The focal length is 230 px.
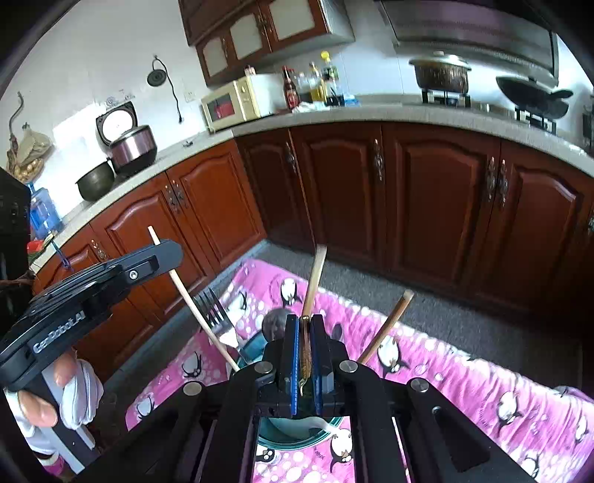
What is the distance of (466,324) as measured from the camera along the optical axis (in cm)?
78.7

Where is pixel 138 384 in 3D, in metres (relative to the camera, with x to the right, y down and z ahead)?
(-0.860, 0.645, 0.879)

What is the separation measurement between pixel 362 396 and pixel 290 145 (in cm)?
101.6

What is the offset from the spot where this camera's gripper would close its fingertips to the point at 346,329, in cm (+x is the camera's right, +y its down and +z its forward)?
(6.5, 5.5, 18.0)

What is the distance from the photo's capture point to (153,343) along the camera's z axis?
1.052m

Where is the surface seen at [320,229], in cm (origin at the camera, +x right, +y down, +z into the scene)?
(10.9, -17.2, 114.5)

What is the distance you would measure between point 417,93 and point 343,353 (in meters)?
1.312

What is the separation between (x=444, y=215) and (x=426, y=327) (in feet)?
1.571

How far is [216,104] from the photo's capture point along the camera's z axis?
46.58 inches

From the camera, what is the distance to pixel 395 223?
84.1 centimetres

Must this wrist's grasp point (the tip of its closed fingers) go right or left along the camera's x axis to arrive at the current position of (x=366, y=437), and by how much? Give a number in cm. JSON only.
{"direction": "right", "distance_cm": 1.7}

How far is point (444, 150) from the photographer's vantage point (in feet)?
1.767

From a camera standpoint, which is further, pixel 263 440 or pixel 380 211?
pixel 380 211

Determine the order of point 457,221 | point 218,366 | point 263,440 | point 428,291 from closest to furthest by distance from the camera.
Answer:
1. point 263,440
2. point 218,366
3. point 457,221
4. point 428,291

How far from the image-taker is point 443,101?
0.593 metres

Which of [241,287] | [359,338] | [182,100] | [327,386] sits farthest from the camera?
[182,100]

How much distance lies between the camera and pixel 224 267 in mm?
1309

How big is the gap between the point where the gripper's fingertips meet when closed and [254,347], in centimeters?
11.8

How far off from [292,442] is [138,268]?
183mm

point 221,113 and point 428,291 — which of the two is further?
point 221,113

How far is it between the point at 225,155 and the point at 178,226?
44.5 cm

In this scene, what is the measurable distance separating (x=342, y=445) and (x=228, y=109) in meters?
1.618

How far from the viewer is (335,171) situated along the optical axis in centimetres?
86.9

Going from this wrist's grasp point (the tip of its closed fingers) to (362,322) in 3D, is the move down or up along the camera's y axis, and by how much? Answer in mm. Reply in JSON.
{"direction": "down", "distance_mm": 44}

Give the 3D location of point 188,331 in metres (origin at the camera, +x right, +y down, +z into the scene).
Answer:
(-0.612, 0.373, 1.132)

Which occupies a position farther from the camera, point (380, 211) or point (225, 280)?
point (225, 280)

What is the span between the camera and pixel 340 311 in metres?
0.326
